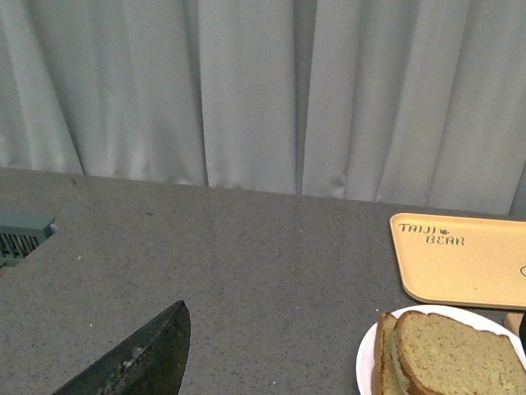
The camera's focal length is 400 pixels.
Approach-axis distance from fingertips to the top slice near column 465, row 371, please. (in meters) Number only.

0.164

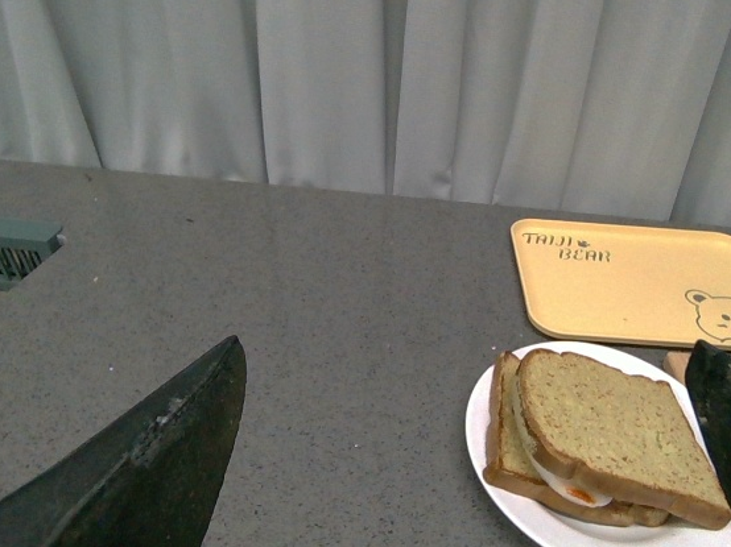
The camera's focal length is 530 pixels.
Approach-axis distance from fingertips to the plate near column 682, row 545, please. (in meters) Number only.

0.117

